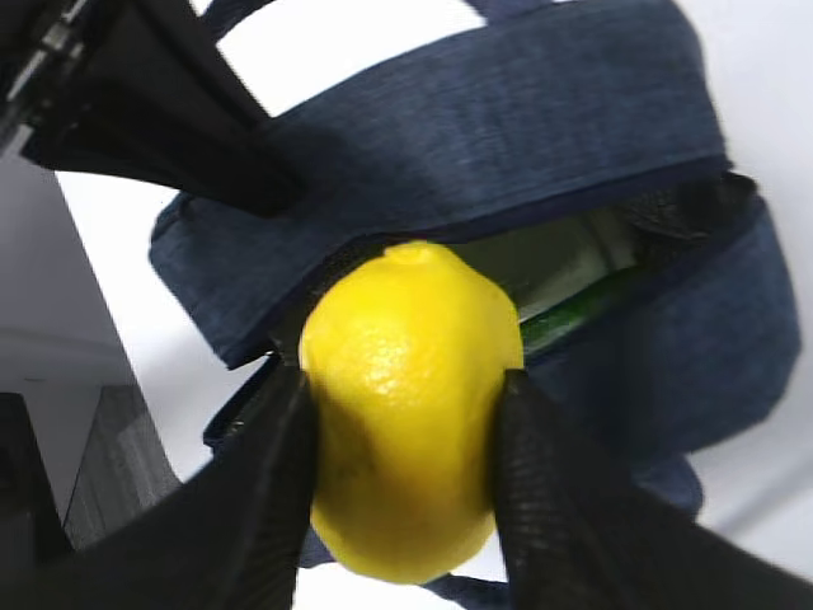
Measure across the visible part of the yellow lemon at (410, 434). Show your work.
True span ≈ 6.4 cm
Endpoints: (410, 242), (410, 583)
Apparent span = 583 - 242 = 341 px
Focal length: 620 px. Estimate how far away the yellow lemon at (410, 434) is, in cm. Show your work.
Distance from the camera = focal length · true span / apparent span = 620 · 6.4 / 341 = 11.6 cm
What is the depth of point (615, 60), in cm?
15.3
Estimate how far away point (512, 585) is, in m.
0.104
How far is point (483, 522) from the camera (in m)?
0.114
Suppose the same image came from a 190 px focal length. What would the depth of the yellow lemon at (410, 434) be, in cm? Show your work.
Distance from the camera = focal length · true span / apparent span = 190 · 6.4 / 341 = 3.6 cm
